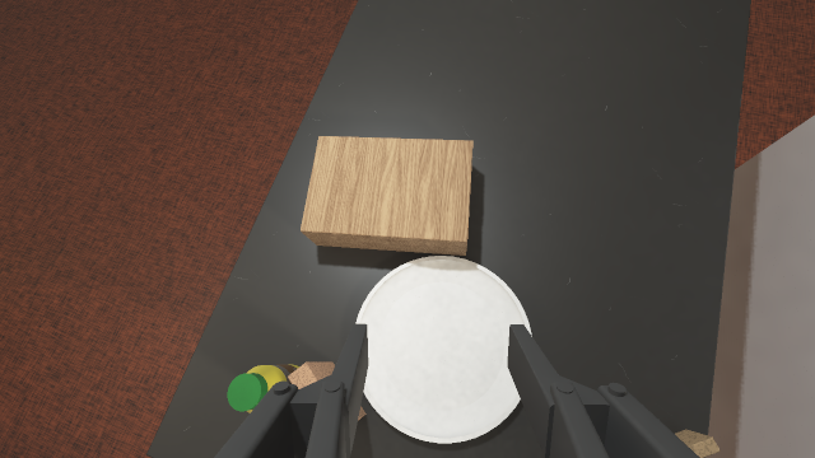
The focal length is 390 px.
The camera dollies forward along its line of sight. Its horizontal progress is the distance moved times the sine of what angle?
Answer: approx. 20 degrees
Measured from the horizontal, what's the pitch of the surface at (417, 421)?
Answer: approx. 22 degrees
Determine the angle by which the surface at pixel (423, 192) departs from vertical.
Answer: approx. 90 degrees
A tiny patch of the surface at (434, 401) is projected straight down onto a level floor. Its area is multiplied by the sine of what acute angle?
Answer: approx. 90 degrees
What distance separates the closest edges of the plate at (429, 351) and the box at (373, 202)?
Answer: approx. 0.5 cm
